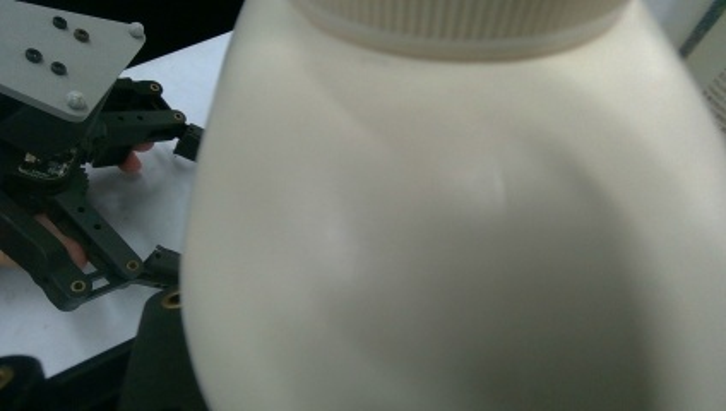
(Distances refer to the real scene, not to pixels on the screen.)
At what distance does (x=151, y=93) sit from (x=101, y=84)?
0.09m

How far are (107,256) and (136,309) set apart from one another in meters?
0.06

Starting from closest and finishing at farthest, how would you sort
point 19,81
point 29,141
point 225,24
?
point 19,81, point 29,141, point 225,24

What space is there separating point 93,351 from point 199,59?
25.4 cm

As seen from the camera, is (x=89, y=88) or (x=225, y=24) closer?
(x=89, y=88)

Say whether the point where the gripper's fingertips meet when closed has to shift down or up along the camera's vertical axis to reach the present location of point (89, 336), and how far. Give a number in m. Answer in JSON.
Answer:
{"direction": "down", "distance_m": 0.065}

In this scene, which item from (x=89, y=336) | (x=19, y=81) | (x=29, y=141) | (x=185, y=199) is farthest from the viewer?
(x=185, y=199)

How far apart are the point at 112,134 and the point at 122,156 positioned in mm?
35

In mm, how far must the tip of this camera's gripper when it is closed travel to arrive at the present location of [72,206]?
151

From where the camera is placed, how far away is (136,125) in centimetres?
20.9

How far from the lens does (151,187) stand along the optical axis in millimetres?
258

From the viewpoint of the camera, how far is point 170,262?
7.27 inches

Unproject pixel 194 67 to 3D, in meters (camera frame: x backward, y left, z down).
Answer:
(-0.330, 0.150, -0.122)

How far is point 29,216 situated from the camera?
0.502 feet

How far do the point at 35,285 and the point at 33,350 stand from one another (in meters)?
0.04

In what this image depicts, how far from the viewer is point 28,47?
132mm

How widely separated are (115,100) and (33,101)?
0.09 meters

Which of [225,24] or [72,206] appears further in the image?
[225,24]

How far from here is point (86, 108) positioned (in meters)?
0.14

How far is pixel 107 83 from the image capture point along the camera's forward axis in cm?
14.5

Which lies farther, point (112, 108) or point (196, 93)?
point (196, 93)

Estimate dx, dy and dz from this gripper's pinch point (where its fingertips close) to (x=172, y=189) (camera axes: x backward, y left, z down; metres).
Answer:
(-0.145, 0.141, -0.017)

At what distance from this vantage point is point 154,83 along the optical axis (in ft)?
0.76

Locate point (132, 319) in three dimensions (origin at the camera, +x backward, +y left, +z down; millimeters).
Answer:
(-206, 128, 64)

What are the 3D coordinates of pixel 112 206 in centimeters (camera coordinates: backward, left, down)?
(-25.0, 16.9, 0.1)

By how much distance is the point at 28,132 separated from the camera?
0.482 feet
